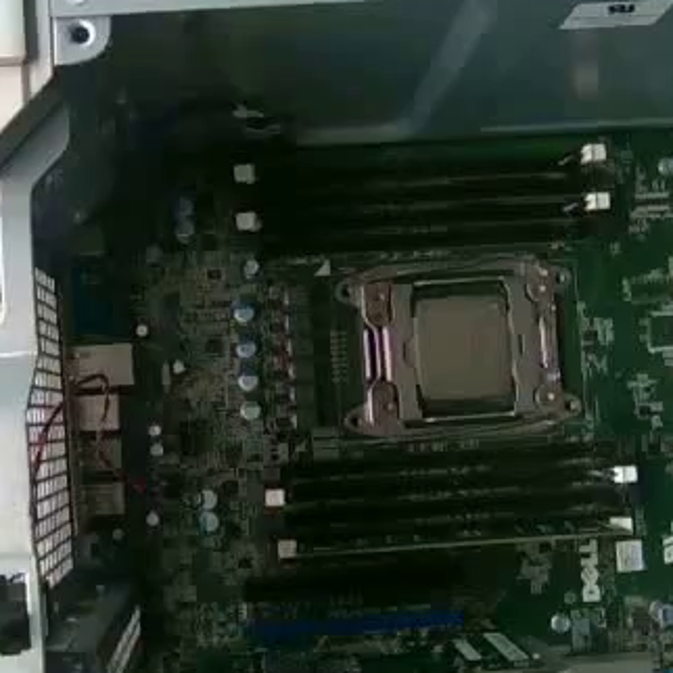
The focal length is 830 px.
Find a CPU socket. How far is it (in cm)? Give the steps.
Position in the image: (460, 341)
Endpoints: (362, 353), (558, 341)
Apparent span = sqrt((558 - 362)^2 + (353 - 341)^2) = 196 px
True span: about 8.5 cm
Depth = focal length * true span / apparent span = 830 * 8.5 / 196 = 36.0 cm
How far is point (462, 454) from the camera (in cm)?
35.6
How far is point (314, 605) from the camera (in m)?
0.354
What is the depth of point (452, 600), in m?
0.357
